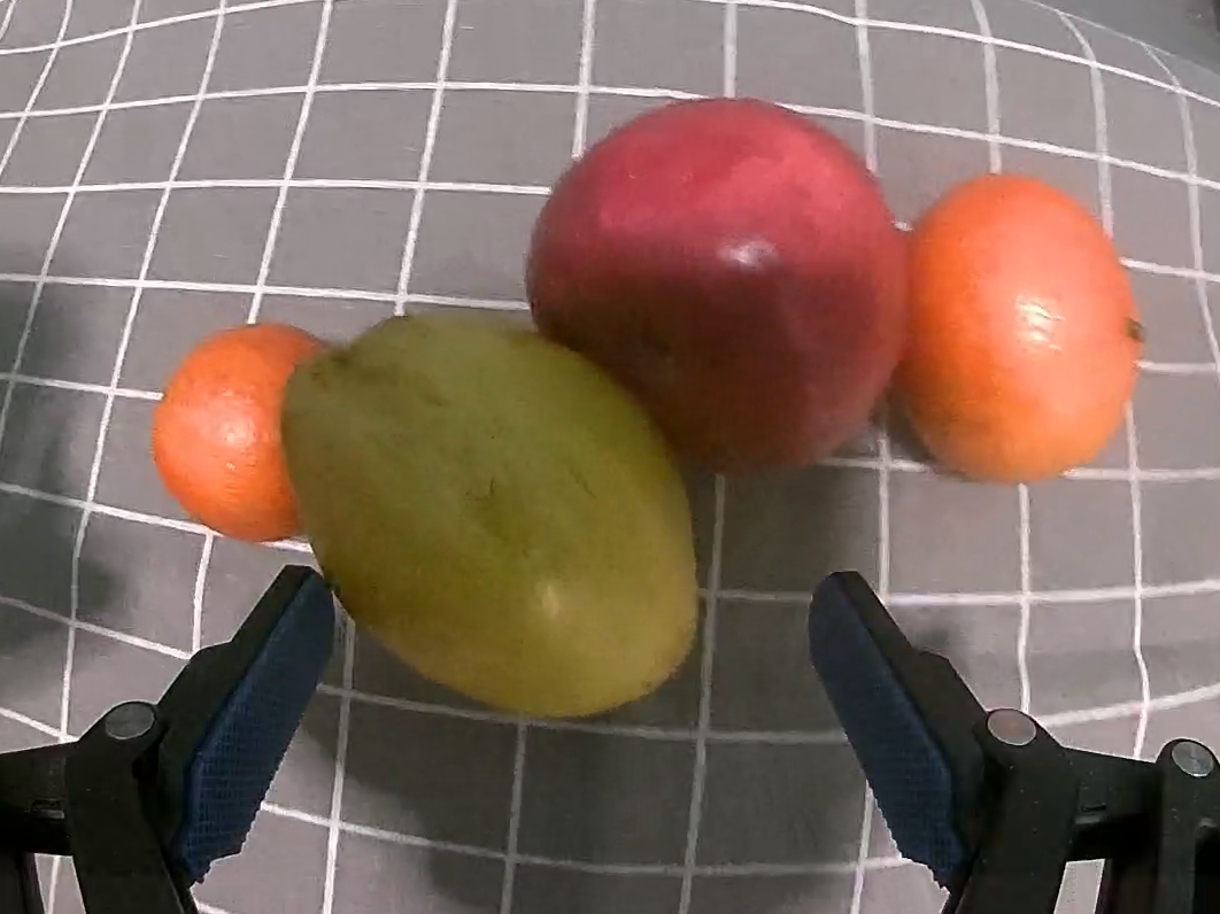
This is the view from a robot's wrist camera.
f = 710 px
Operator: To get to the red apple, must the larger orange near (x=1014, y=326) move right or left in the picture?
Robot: Left.
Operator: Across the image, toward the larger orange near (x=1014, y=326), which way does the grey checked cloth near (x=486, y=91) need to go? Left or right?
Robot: Right.
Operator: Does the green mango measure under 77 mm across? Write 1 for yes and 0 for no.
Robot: 1
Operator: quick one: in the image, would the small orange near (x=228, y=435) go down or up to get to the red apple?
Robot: Up.
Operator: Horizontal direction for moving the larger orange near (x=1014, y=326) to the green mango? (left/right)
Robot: Left.
